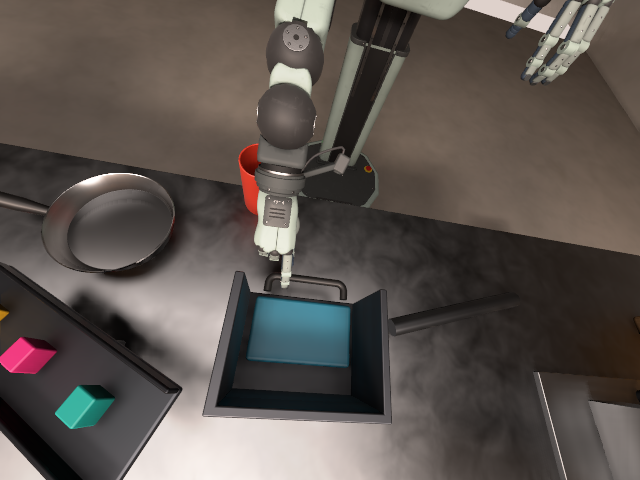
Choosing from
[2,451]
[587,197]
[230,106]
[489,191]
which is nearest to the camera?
[2,451]

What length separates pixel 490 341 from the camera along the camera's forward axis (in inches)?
18.46

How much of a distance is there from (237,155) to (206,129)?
0.284m

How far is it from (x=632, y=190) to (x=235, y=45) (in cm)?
377.5

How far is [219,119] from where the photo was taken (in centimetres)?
165.6

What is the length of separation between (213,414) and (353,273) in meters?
0.305

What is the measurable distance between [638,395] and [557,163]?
2527 mm

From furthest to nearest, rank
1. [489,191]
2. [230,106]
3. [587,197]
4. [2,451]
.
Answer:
[587,197]
[489,191]
[230,106]
[2,451]

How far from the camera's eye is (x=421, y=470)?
36.5 cm

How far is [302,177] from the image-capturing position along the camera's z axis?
0.313 metres

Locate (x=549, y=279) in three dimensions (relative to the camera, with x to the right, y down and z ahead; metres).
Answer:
(0.524, 0.090, 0.558)

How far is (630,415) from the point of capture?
39.4 cm

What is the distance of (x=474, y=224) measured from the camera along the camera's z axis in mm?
1722

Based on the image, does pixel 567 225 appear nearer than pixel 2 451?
No

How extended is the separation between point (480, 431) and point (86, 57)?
270.7cm

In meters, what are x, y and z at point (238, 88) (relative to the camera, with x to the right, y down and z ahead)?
(-0.603, -1.121, 1.808)

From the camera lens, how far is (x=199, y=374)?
0.359 m

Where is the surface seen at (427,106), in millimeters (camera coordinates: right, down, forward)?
(956, -1188, 2173)

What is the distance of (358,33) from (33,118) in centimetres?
185.9

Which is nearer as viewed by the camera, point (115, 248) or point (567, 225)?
point (115, 248)

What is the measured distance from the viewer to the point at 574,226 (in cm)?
191.5

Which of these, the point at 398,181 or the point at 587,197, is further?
the point at 587,197

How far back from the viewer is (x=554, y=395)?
0.440 meters
